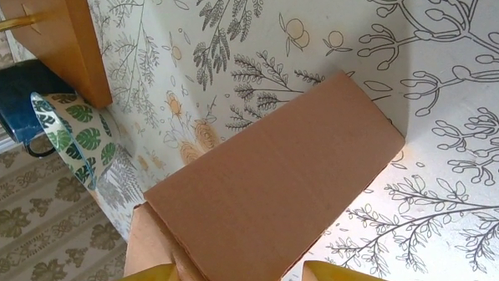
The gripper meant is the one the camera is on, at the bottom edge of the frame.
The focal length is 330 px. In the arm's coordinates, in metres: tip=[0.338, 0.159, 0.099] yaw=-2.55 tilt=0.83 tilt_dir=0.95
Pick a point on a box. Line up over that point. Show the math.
Box: at (235, 218)
Spot straight below the gripper: (243, 278)
Gap right in the picture ≈ -0.009 m
Gap up in the picture ≈ 0.014 m
Picture right, in the arm's axes = (cos(yaw), sin(yaw)) = (cos(-2.55), sin(-2.55)) = (-0.830, -0.558)
Picture up, in the arm's axes = (-sin(yaw), cos(yaw)) = (0.558, -0.830)
Move = gap right × picture right + gap up × picture up = -0.009 × (-0.830, -0.558) + 0.014 × (0.558, -0.830) = (0.015, -0.007) m
Target = tip + move = (0.338, 0.159) + (0.015, -0.007) = (0.353, 0.152) m
Distance to move = √(0.015² + (-0.007)²) = 0.017 m
Lined up before moving (within 0.02 m)? 0.017 < 0.02, so yes
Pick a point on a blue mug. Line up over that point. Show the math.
Blue mug: at (7, 87)
Spot straight below the gripper: (243, 278)
Gap right in the picture ≈ -0.381 m
Gap up in the picture ≈ -0.085 m, after correcting for the viewing angle (in raw pixels, the point is above the landing spot)
Picture right, in the arm's axes = (cos(yaw), sin(yaw)) = (cos(-2.55), sin(-2.55)) = (-0.830, -0.558)
Picture up, in the arm's axes = (-sin(yaw), cos(yaw)) = (0.558, -0.830)
Move = gap right × picture right + gap up × picture up = -0.381 × (-0.830, -0.558) + (-0.085) × (0.558, -0.830) = (0.269, 0.283) m
Target = tip + move = (0.338, 0.159) + (0.269, 0.283) = (0.607, 0.442) m
Distance to move = √(0.269² + 0.283²) = 0.390 m
Lined up before moving (within 0.02 m)? 0.390 ≥ 0.02, so no
